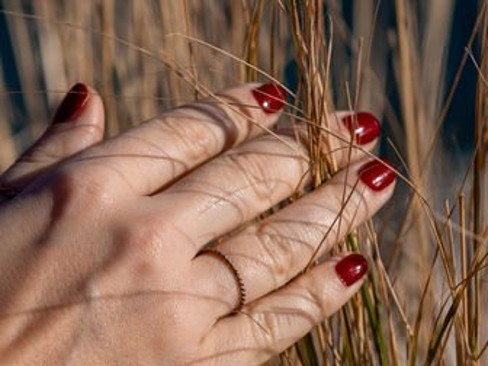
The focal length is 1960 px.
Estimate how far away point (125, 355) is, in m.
0.57
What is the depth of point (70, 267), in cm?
58.2
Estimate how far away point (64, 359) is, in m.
0.57
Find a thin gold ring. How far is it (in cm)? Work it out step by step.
Pixel: (233, 273)
Edges: (214, 249), (246, 302)
Span in the image = √((246 - 214)² + (302 - 249)²) = 62 px
Real span ≈ 1.9 cm
Distance from the camera = focal length × real span / span in the image = 1960 × 1.9 / 62 = 60.1 cm
